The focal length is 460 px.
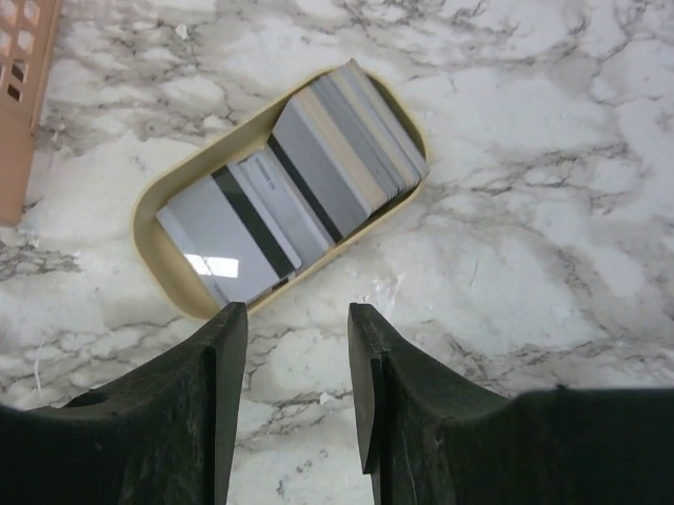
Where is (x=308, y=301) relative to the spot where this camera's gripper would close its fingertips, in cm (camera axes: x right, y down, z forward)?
(-0.8, 1.5, 16.8)

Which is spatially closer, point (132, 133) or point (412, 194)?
point (412, 194)

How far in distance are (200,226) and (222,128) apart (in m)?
0.075

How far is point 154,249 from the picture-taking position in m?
0.300

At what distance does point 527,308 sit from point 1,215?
36.1 centimetres

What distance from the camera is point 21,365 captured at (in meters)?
0.295

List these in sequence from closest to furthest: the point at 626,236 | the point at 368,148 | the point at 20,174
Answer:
1. the point at 368,148
2. the point at 20,174
3. the point at 626,236

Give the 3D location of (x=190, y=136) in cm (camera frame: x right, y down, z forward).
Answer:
(-10.5, -8.3, 32.2)

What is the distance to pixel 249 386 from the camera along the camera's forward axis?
1.008 feet

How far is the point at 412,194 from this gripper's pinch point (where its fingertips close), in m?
0.160

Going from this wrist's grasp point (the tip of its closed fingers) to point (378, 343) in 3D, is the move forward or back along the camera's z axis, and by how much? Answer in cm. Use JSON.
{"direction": "back", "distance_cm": 4.3}

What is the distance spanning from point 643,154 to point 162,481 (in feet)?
1.309

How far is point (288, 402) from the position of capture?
30.9cm

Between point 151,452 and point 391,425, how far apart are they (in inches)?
1.55

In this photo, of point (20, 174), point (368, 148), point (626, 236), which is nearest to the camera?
point (368, 148)

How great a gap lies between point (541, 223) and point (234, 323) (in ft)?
0.924

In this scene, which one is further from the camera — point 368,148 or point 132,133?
point 132,133

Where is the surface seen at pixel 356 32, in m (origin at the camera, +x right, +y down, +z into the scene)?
(0.014, -0.165, 0.342)

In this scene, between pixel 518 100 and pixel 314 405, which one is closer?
pixel 314 405

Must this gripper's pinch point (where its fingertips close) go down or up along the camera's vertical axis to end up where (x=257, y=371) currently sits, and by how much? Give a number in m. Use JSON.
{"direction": "down", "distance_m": 0.062}

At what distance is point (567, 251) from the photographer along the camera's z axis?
338mm

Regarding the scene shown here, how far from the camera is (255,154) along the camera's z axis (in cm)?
31.5

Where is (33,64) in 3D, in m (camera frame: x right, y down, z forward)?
(-0.206, -0.127, 0.299)

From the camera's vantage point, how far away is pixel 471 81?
1.134 ft

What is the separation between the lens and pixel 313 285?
31.9cm

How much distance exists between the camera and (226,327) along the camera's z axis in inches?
4.59

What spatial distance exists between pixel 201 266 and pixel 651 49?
1.242 ft
